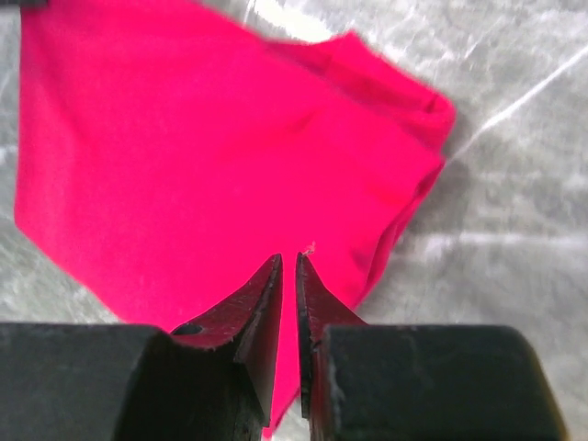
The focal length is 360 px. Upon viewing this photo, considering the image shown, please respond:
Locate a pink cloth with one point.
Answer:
[288, 257]

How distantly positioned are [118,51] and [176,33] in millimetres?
43

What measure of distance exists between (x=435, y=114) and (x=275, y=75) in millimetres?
87

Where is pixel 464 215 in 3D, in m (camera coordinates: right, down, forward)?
(0.080, -0.002, 0.176)

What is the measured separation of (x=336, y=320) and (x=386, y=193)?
0.110 metres

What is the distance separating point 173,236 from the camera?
0.778 feet

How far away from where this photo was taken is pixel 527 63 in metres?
0.153

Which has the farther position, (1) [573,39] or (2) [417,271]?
(2) [417,271]

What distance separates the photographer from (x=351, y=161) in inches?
7.34

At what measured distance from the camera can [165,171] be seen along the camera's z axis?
231 millimetres

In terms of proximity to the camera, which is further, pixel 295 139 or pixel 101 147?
pixel 101 147

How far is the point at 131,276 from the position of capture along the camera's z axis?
25.3cm

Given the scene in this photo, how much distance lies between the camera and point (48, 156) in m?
0.260

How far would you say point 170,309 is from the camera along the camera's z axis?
24.7 centimetres

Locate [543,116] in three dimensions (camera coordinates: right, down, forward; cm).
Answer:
(10.5, -4.4, 15.4)

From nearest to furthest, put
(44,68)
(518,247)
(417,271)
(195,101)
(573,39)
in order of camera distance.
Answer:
1. (573,39)
2. (518,247)
3. (417,271)
4. (195,101)
5. (44,68)

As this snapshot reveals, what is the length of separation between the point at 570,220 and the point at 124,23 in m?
0.259

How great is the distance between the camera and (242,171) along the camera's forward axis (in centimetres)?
21.2
